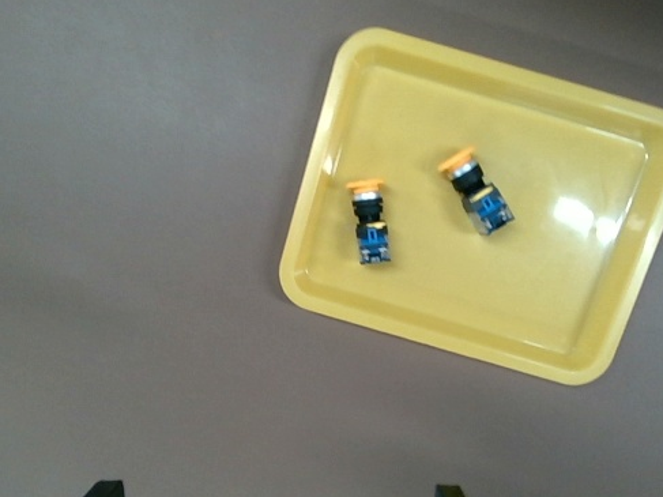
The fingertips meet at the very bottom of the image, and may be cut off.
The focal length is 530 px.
the yellow tray seen at [535, 296] lateral offset from the fingertips: Right by 230 mm
approach-axis distance from the fingertips to the yellow tray seen at [535, 296]: 364 mm
